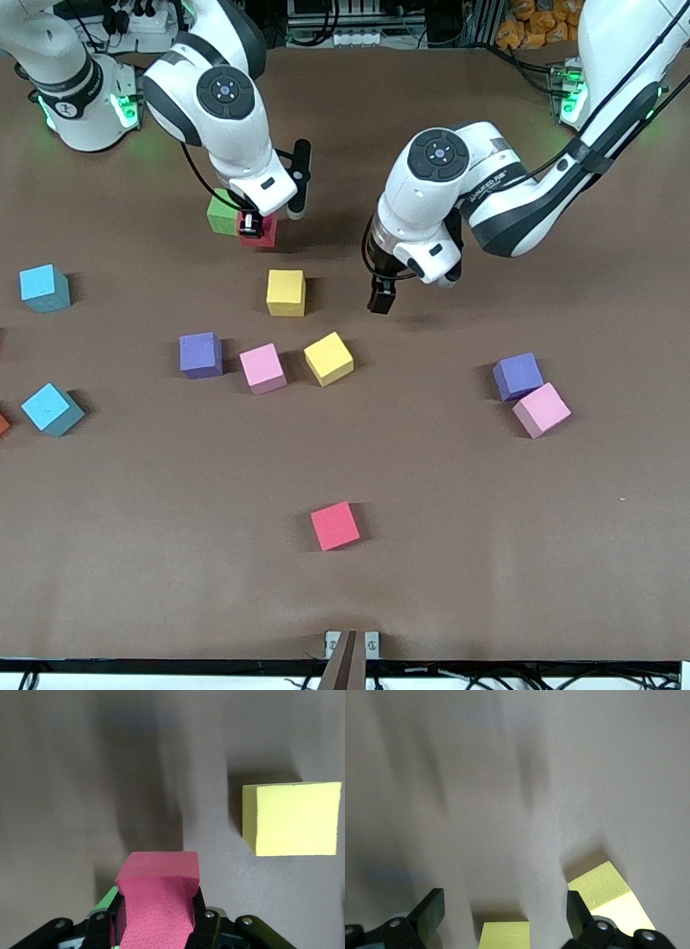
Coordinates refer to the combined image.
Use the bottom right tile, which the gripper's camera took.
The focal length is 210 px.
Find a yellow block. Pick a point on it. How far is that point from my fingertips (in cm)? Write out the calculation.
Where the fingertips would meet: at (506, 900), depth ≈ 16.4 cm
Yellow block: at (504, 936), depth ≈ 26.9 cm
Ahead = object depth − fingertip depth = 26.9 − 16.4 = 10.5 cm
Right of the fingertips ≈ -0.8 cm
Down from the fingertips ≈ 8.6 cm
Distance = √(ahead² + right² + down²) = √(10.5² + (-0.8)² + 8.6²) = 13.6 cm
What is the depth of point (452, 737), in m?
0.211
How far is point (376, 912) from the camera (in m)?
0.286
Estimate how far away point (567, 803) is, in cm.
23.3
